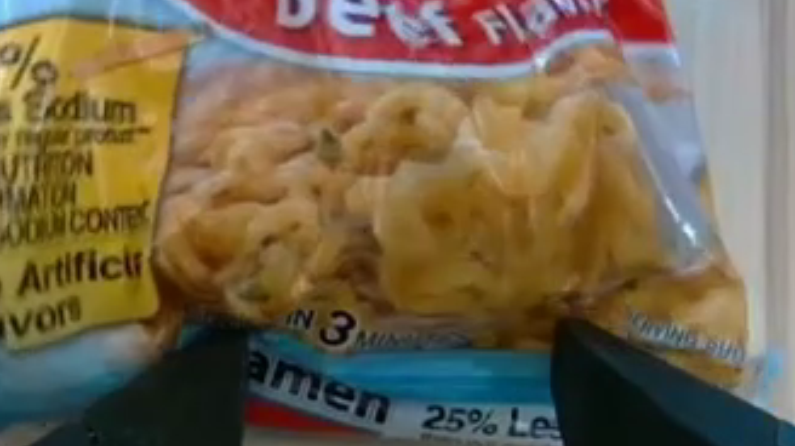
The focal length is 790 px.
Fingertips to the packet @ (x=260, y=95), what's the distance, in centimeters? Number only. 4.0
